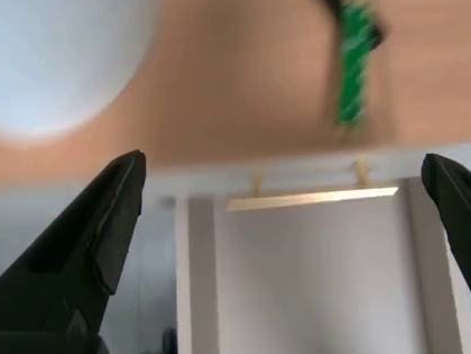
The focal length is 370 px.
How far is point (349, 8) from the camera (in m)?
0.212
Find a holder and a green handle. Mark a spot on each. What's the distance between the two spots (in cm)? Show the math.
Holder: at (26, 48), depth ≈ 17.5 cm
Green handle: at (353, 72), depth ≈ 20.5 cm
Gap across the image ≈ 16.5 cm
Depth gap = 20.5 - 17.5 = 3.0 cm
Distance = sqrt(gap across the image^2 + depth gap^2) = sqrt(16.5^2 + 3.0^2) = 16.8 cm
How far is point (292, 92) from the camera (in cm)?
21.5
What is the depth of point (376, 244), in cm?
58.0
